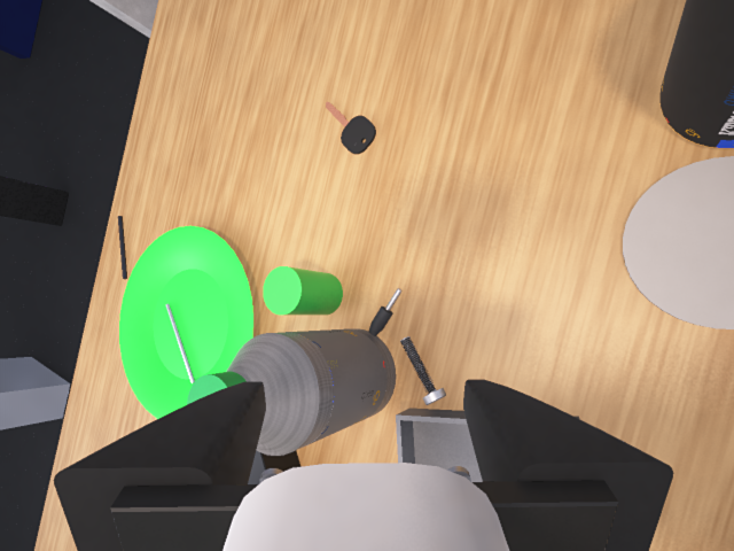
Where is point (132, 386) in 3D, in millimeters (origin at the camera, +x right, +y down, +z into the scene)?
(-232, 109, 415)

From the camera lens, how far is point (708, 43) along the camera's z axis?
15.8 cm

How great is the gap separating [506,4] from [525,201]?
13.8 cm

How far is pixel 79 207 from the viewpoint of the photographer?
1.754 m

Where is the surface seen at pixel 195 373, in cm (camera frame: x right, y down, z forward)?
(-15.9, 9.1, 39.0)

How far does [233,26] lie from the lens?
412 millimetres

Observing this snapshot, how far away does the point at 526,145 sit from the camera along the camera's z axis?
10.64 inches

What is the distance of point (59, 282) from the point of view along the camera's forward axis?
1780 millimetres

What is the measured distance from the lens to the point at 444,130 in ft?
0.977

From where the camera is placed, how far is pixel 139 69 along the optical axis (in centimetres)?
163.6

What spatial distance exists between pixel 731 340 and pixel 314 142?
304mm

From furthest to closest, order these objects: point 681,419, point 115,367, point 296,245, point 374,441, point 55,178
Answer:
point 55,178 > point 115,367 > point 296,245 > point 374,441 > point 681,419

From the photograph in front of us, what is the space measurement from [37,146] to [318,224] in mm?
2293

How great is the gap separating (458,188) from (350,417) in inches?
6.54

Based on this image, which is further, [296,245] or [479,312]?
[296,245]

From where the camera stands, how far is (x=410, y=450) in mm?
279

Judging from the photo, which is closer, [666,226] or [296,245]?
[666,226]

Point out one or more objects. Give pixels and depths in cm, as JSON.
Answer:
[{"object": "bolt", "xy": [422, 372], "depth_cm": 27.9}, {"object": "cylinder", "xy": [302, 292], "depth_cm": 28.1}, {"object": "plate", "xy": [197, 311], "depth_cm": 39.5}, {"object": "plug", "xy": [383, 315], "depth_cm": 29.7}, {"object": "coaster", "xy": [686, 243], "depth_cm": 22.3}, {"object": "bottle", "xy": [310, 382], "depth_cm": 21.5}]
